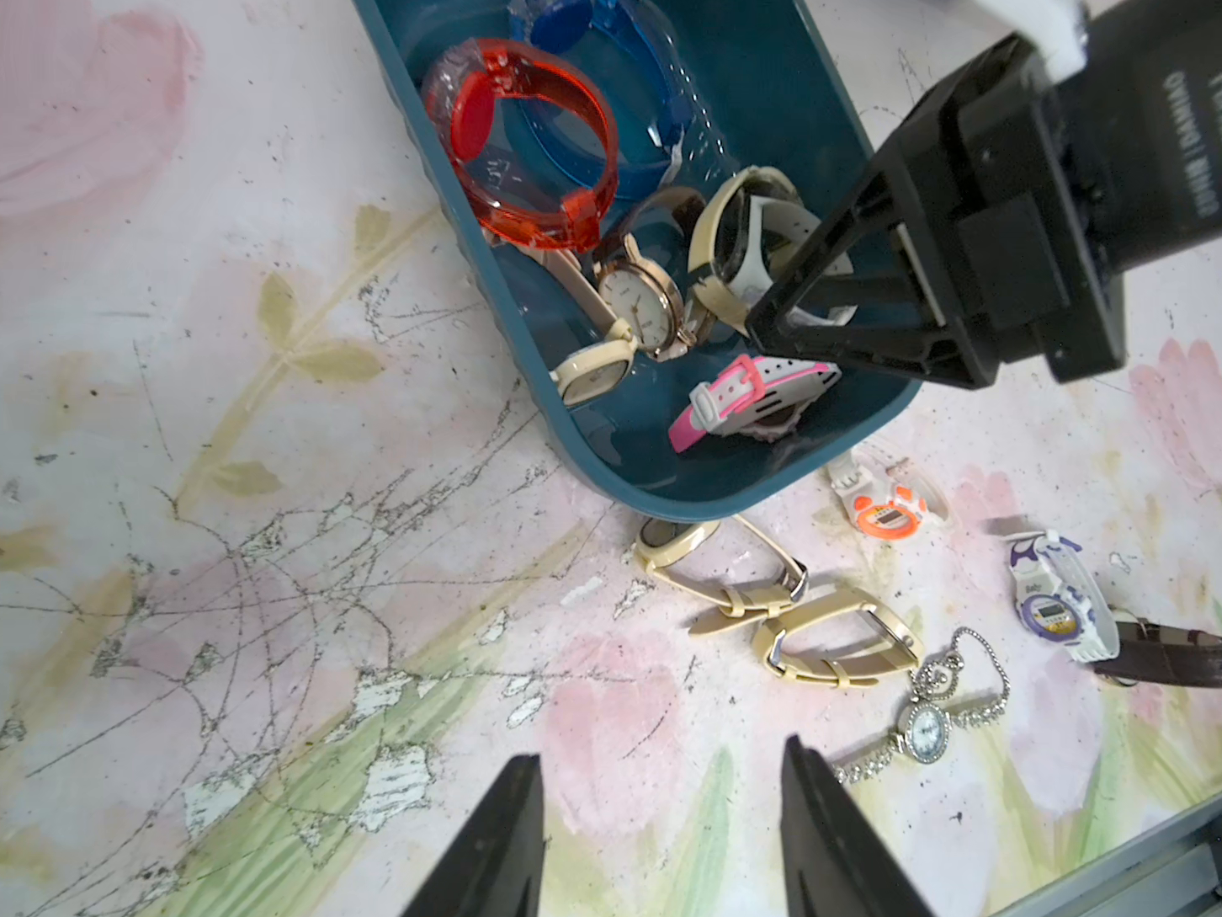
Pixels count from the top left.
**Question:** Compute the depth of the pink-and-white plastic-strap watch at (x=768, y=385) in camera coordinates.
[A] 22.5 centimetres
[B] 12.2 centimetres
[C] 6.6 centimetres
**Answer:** A

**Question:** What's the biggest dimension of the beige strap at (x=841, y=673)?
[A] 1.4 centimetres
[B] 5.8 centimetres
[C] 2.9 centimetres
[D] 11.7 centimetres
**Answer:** B

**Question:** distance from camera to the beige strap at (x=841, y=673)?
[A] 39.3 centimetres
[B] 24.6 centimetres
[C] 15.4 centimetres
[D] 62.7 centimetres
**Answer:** B

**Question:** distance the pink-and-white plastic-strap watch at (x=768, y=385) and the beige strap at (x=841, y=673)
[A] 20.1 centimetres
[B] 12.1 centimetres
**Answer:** B

